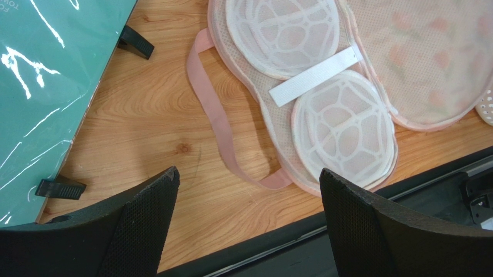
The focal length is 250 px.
How far do I need to slide sideways to line up with the ribbed pink strap at 274,182?
29 millimeters to the right

From the jaws, how far left or right is the bag at 337,76?
109 millimeters to the right

How far ahead, along the approach direction, is the ribbed pink strap at 274,182 from the gripper fingers?
70 millimeters

Could you estimate how far the bag at 337,76 is from the camera?
312 millimeters

